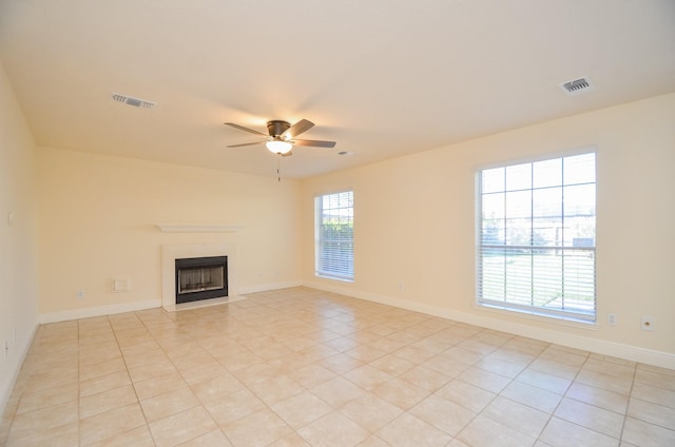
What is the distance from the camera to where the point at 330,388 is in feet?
8.64

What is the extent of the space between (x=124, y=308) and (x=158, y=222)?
1511mm

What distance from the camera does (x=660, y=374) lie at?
2.82 metres

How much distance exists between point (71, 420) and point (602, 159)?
5297 mm

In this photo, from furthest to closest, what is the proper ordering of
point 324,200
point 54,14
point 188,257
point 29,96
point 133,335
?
1. point 324,200
2. point 188,257
3. point 133,335
4. point 29,96
5. point 54,14

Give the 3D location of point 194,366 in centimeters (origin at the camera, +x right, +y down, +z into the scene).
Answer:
(-142, 142, 308)

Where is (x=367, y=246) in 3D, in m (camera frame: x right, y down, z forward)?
(0.58, 0.44, 5.97)

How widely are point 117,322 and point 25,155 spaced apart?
8.13 ft

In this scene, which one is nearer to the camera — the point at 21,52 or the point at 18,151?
the point at 21,52

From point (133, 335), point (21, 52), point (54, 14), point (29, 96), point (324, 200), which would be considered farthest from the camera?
point (324, 200)

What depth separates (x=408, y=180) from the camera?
17.1 ft

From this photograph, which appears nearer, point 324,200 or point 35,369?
point 35,369

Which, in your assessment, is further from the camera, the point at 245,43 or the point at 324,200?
the point at 324,200

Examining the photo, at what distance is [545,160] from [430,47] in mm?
2461

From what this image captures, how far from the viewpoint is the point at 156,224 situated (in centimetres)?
549

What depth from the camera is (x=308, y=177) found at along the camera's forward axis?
7.21m

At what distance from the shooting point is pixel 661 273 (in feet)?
9.85

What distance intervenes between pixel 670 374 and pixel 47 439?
4966 millimetres

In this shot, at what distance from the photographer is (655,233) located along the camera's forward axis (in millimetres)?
3035

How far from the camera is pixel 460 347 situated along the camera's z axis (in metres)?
3.52

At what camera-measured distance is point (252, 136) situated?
4.10m

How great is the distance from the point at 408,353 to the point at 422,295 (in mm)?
1764

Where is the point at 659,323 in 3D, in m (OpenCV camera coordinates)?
(3.12, 0.97, 2.99)
